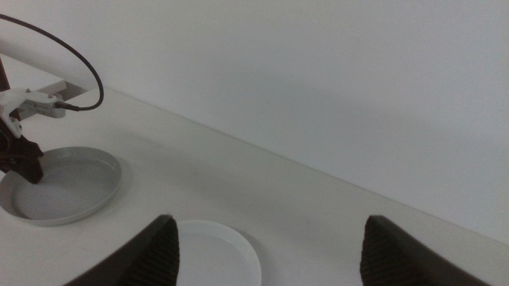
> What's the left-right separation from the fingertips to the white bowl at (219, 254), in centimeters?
Left: 5.9 centimeters.
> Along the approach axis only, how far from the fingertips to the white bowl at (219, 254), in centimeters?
About 33.4 centimeters.
